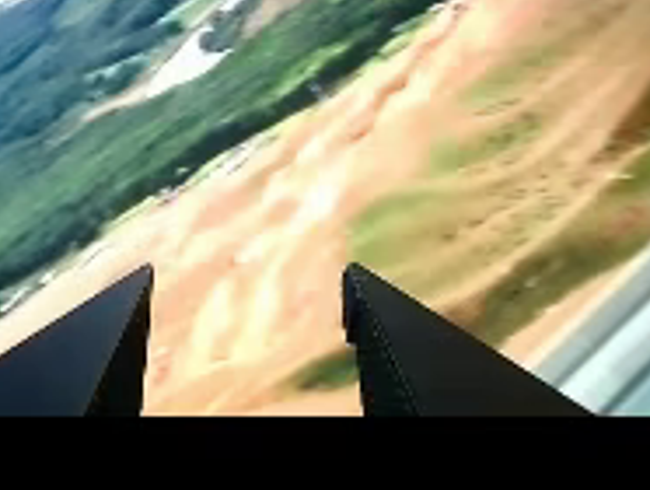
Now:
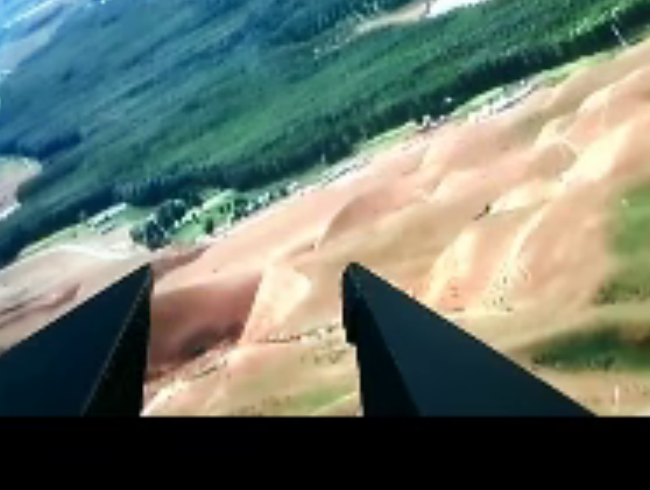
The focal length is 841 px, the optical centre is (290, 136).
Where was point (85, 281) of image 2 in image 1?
out of view
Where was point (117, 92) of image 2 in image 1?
out of view
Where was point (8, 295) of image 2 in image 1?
out of view
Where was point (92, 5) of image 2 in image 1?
out of view
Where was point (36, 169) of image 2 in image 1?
out of view
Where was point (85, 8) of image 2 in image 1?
out of view
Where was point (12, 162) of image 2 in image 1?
out of view
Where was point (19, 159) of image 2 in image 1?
out of view
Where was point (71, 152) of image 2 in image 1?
out of view
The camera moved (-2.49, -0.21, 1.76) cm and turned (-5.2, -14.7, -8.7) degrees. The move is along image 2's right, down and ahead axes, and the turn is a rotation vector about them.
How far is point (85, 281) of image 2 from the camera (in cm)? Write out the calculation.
In image 1: out of view, so can't triangulate
Estimated depth ≈ 56.2 cm
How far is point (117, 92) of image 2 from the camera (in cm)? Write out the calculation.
In image 1: out of view, so can't triangulate
Estimated depth ≈ 56.7 cm
